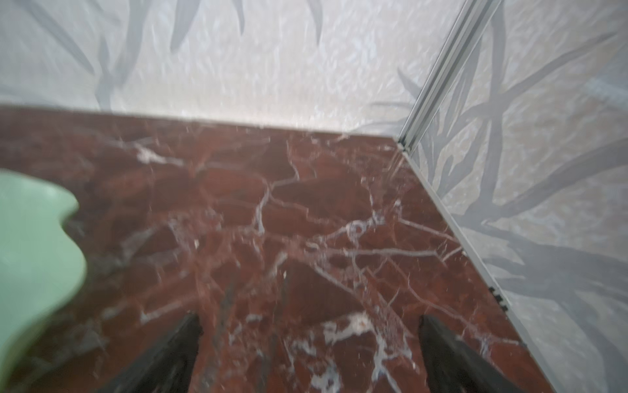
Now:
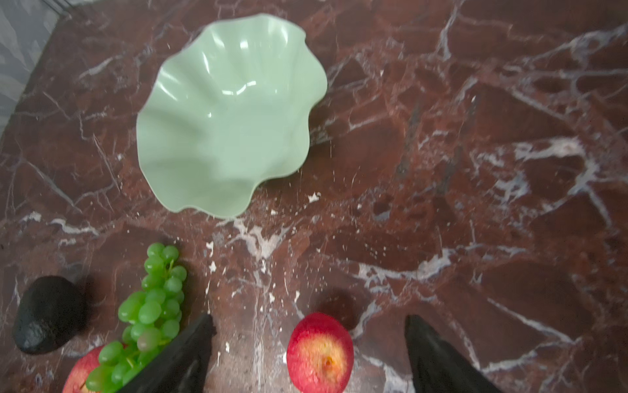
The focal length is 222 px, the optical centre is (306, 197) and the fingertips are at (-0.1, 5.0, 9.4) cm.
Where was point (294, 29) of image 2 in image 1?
[64, 195]
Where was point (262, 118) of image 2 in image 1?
out of view
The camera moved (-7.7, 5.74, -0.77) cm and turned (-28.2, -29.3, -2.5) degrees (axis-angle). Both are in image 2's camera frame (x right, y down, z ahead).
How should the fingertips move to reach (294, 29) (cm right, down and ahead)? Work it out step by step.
In image 1: (64, 195)
Lens distortion: small
Corrected for the turn = (64, 195) rotated by (28.2, 29.3, 2.5) degrees = (222, 87)
Shift in x = 222 - 294 = -72 px
Pixels from centre = 222 - 306 = -84 px
Depth = (focal length · move right - pixels from centre · move ahead) / shift = (222 · (-7.7) - (-84) · (-0.77)) / (-72) = (-1709.4 - 64.68) / (-72) = -1774.08 / (-72) = 24.6 cm
Right of the camera ≈ -1.2 cm
Down from the camera ≈ -17.5 cm
From the fingertips = (right, down, depth) - fingertips = (-1.2, -17.5, 24.6) - (-0.1, 5.0, 9.4) = (-1.1, -22.5, 15.2) cm
Between the fingers? no
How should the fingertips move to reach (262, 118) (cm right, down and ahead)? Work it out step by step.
In image 1: out of view, so can't triangulate
Estimated depth ≈ 29.1 cm
Right of the camera ≈ -5.8 cm
Down from the camera ≈ -9.7 cm
From the fingertips = (right, down, depth) - fingertips = (-5.8, -9.7, 29.1) - (-0.1, 5.0, 9.4) = (-5.7, -14.7, 19.7) cm
Between the fingers? no
